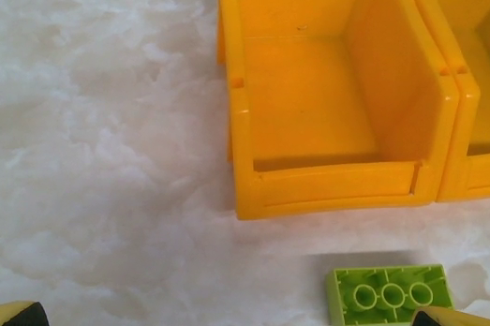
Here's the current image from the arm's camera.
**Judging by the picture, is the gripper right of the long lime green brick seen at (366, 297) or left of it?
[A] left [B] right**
[A]

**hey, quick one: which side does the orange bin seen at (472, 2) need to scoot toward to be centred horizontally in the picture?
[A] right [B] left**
[B]

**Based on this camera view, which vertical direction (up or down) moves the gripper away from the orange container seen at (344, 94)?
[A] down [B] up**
[A]

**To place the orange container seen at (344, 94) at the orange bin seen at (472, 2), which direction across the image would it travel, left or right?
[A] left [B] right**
[B]

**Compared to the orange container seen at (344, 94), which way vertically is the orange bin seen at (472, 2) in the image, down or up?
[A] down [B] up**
[B]

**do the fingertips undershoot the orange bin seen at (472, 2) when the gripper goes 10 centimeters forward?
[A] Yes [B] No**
[A]

